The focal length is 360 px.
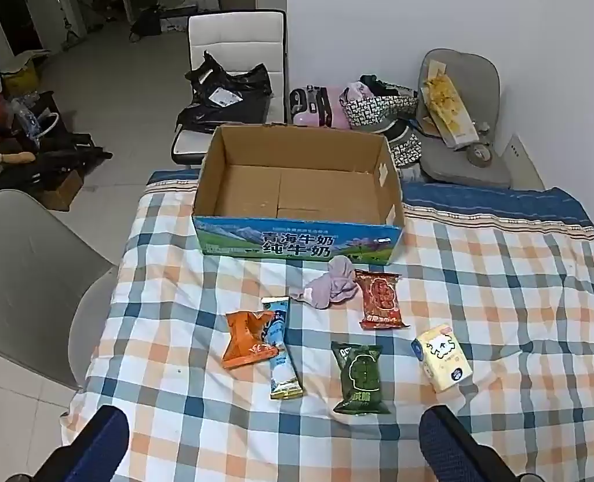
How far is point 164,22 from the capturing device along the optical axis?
3104 mm

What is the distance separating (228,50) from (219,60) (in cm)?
5.8

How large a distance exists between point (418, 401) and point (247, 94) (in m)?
1.283

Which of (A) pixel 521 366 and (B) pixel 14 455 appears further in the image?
(B) pixel 14 455

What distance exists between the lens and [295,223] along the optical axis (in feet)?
1.730

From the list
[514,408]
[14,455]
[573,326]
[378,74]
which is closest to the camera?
[514,408]

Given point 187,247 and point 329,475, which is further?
point 187,247

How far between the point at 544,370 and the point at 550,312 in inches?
4.78

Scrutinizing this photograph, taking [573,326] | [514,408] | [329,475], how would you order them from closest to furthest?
1. [329,475]
2. [514,408]
3. [573,326]

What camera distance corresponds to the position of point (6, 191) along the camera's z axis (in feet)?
2.047

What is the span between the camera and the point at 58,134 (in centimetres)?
173.8

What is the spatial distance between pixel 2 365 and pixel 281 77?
1725 mm

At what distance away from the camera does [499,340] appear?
539 mm

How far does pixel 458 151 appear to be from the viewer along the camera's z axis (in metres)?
1.335

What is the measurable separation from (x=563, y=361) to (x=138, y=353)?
781mm

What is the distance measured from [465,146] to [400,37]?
51.5 centimetres

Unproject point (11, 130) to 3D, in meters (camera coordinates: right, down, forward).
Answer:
(-1.613, -0.742, 1.507)

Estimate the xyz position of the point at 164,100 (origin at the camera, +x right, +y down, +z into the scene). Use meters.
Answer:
(-0.904, -1.036, 2.276)

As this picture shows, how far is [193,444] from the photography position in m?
0.411

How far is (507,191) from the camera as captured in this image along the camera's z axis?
2.528 feet

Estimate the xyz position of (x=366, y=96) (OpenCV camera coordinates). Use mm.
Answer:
(273, -571, 1297)

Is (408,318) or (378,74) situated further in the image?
(378,74)

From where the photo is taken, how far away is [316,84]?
1.484 meters
